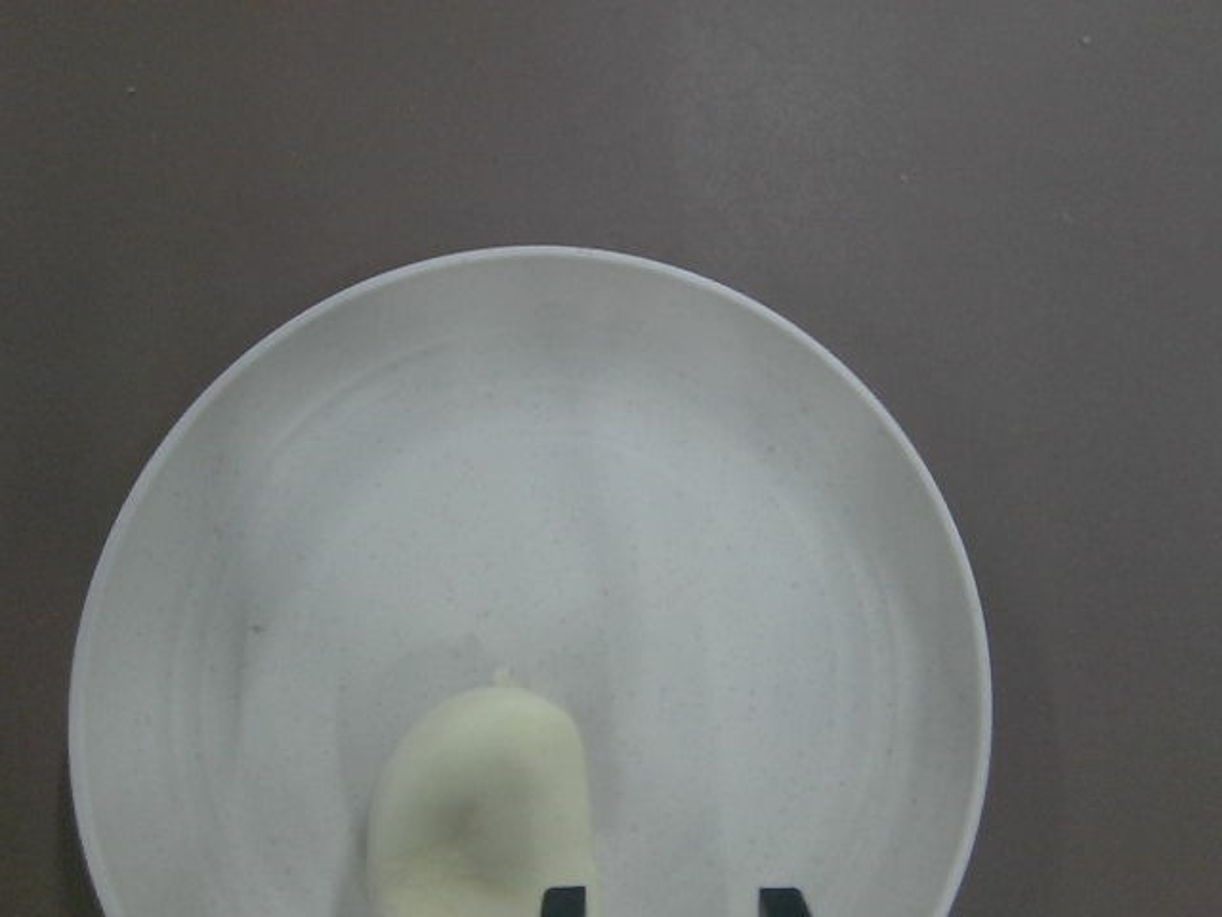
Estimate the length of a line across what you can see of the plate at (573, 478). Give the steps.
True size ~ 20.7 cm
Edges: (92, 581), (974, 581)
Apparent size = 974 - 92 = 882 px
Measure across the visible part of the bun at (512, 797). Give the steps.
True size ~ 5.0 cm
Edges: (375, 797), (589, 797)
Apparent size = 589 - 375 = 214 px
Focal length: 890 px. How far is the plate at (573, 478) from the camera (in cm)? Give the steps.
Depth = focal length * true size / apparent size = 890 * 20.7 / 882 = 20.9 cm
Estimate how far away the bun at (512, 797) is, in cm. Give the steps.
Depth = focal length * true size / apparent size = 890 * 5.0 / 214 = 20.8 cm
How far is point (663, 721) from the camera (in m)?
0.216
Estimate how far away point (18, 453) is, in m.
0.217
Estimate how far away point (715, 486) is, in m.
0.225
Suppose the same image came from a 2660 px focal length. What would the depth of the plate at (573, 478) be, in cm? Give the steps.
Depth = focal length * true size / apparent size = 2660 * 20.7 / 882 = 62.4 cm
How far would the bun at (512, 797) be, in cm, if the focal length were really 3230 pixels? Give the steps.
Depth = focal length * true size / apparent size = 3230 * 5.0 / 214 = 75.5 cm
